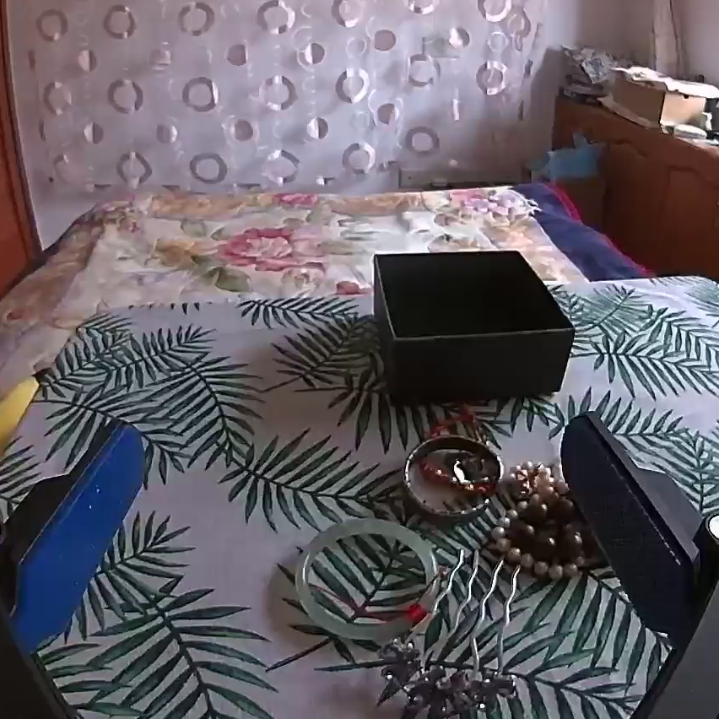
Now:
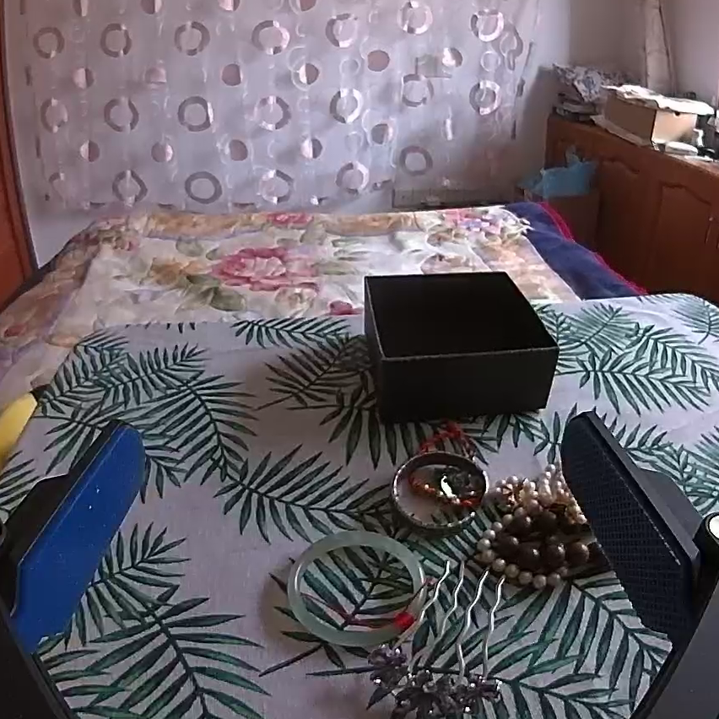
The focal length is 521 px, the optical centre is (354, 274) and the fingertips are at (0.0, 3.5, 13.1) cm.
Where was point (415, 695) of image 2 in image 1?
[428, 692]
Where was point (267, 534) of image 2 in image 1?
[274, 522]
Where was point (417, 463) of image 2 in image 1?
[428, 448]
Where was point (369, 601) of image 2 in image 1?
[380, 592]
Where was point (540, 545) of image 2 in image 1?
[556, 534]
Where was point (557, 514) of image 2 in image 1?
[573, 501]
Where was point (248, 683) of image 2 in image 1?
[254, 678]
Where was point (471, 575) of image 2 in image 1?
[485, 565]
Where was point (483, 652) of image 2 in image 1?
[497, 646]
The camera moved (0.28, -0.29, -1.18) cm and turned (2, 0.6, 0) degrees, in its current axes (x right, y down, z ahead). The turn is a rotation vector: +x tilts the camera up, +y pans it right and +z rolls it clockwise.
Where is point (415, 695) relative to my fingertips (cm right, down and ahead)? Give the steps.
In image 1: (428, 692)
Lens distortion: too large to triangulate
Estimated depth ≈ 17.1 cm
Right of the camera ≈ 2.7 cm
Down from the camera ≈ 18.4 cm
From the fingertips = (right, down, depth) - fingertips = (2.7, 18.4, 17.1) - (0.0, 3.5, 13.1) = (2.7, 14.9, 4.0) cm
Between the fingers? no
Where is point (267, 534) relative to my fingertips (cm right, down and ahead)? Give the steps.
In image 1: (274, 522)
Lens distortion: too large to triangulate
Estimated depth ≈ 26.9 cm
Right of the camera ≈ -5.0 cm
Down from the camera ≈ 14.9 cm
From the fingertips = (right, down, depth) - fingertips = (-5.0, 14.9, 26.9) - (0.0, 3.5, 13.1) = (-5.0, 11.4, 13.8) cm
Between the fingers? no
